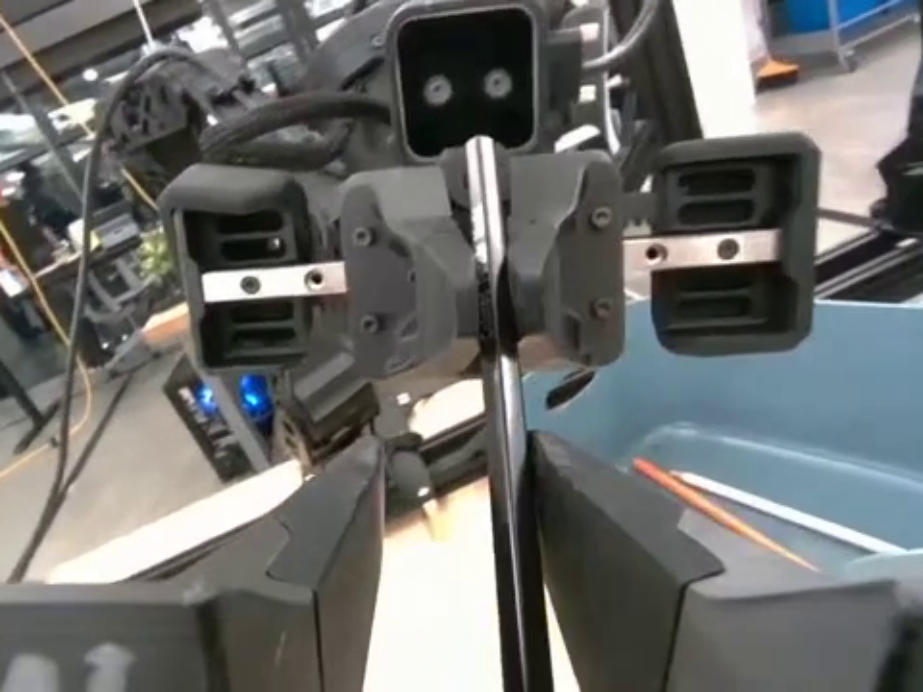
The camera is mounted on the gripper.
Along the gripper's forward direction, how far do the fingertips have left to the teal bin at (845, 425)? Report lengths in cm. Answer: 27.5 centimetres
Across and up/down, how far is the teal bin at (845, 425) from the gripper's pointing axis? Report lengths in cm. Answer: 29.1 centimetres right / 13.2 centimetres down
